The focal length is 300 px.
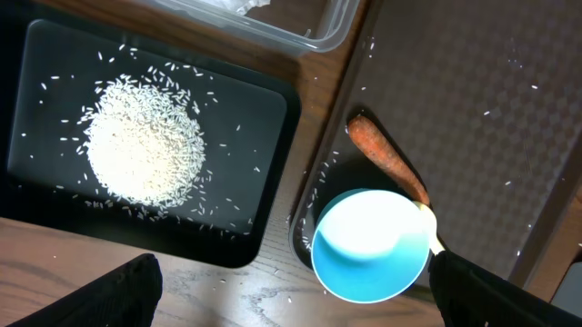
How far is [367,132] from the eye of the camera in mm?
288

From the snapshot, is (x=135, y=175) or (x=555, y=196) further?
(x=555, y=196)

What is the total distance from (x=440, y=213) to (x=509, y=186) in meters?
0.087

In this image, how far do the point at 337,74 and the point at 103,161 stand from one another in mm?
252

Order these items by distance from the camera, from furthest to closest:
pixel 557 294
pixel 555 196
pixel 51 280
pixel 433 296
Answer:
pixel 557 294
pixel 555 196
pixel 51 280
pixel 433 296

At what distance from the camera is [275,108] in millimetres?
301

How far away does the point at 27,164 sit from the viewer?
289 mm

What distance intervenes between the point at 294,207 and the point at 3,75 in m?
0.296

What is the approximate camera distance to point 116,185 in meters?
0.300

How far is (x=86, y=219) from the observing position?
29.4 cm

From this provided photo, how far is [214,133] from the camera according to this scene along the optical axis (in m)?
0.299

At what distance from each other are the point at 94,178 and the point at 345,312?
318mm

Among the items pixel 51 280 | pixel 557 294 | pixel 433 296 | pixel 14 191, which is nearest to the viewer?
pixel 433 296

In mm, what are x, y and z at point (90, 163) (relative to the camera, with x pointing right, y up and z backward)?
(-204, 0, -294)

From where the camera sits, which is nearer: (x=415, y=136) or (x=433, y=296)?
(x=433, y=296)

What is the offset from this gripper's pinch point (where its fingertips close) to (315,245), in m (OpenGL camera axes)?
(0.023, -0.050, -0.206)

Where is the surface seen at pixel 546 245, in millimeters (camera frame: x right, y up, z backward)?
(304, -98, -350)

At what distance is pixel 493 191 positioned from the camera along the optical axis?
33.9 cm

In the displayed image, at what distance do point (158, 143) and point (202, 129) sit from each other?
4.6 centimetres

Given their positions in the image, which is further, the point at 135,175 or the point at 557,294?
the point at 557,294

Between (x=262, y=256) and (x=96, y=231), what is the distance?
0.168 metres

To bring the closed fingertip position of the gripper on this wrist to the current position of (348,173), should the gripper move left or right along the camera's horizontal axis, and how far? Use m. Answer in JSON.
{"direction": "right", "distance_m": 0.061}

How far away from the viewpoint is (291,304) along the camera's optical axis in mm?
348

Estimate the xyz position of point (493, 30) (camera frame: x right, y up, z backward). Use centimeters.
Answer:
(20.9, 14.0, -30.5)

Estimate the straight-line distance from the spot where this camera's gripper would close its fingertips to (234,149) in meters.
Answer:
0.223

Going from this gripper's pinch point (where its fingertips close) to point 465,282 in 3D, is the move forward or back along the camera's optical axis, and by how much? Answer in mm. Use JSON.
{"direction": "back", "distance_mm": 21}

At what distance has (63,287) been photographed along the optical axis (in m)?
0.319
